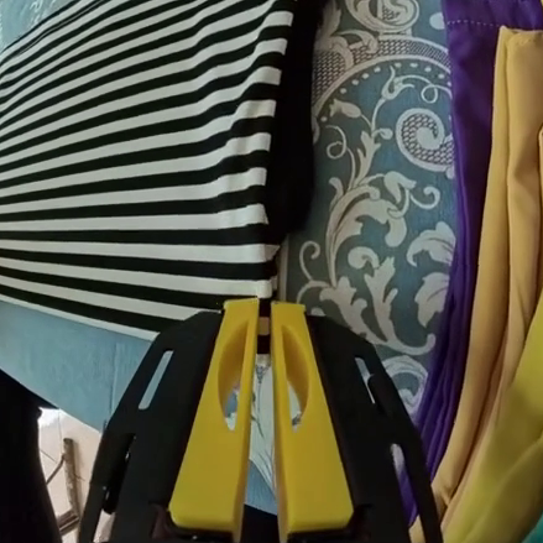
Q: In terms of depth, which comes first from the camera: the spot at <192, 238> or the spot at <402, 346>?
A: spot at <402, 346>
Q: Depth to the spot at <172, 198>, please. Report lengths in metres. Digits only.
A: 0.218
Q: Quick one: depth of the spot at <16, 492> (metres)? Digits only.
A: 0.346
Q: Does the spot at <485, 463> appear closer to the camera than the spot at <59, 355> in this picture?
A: Yep.
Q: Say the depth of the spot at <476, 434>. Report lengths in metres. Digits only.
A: 0.135
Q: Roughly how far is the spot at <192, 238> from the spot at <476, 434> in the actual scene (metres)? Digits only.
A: 0.189
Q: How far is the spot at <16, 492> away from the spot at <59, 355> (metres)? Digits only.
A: 0.291
